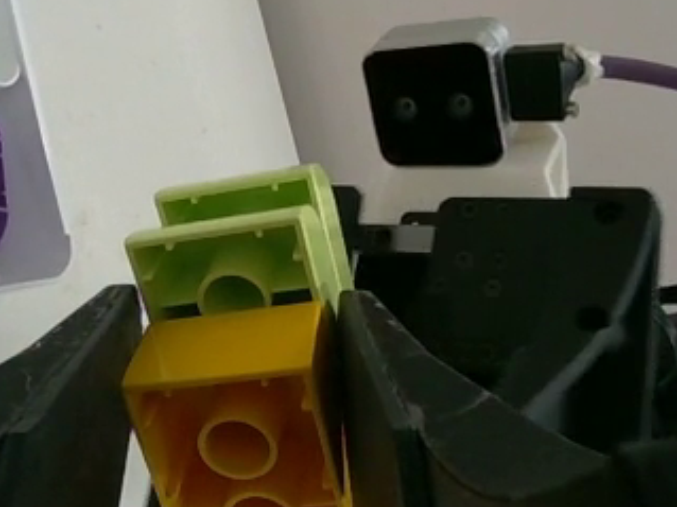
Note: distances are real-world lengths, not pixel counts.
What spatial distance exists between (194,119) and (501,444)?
20.79 inches

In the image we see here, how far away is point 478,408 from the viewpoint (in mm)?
93

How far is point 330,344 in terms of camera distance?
5.71 inches

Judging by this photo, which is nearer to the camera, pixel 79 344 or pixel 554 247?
pixel 79 344

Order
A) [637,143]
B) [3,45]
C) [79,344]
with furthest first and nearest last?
[637,143] → [3,45] → [79,344]

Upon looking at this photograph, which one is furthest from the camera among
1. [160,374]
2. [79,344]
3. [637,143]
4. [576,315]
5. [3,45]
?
[637,143]

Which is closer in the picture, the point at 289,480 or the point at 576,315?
the point at 289,480

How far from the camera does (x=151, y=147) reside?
20.51 inches

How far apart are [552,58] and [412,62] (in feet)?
0.136

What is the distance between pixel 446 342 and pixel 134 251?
9.7 centimetres

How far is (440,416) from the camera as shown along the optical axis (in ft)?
0.296

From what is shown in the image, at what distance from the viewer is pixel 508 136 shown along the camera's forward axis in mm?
257

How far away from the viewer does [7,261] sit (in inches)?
14.31

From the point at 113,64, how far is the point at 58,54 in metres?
0.054

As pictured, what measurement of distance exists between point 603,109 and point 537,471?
69.6 cm

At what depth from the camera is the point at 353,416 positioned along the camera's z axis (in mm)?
130

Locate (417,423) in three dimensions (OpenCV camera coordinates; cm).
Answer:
(0.8, 1.8, 8.8)

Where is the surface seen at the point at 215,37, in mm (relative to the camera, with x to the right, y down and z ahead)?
(-98, -172, 647)

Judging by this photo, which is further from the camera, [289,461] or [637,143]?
[637,143]

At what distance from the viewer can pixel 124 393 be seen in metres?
0.133

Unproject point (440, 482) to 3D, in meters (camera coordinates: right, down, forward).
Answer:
(0.009, 0.020, 0.076)

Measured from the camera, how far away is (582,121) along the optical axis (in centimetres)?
72.7

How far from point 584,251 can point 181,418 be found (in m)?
0.118
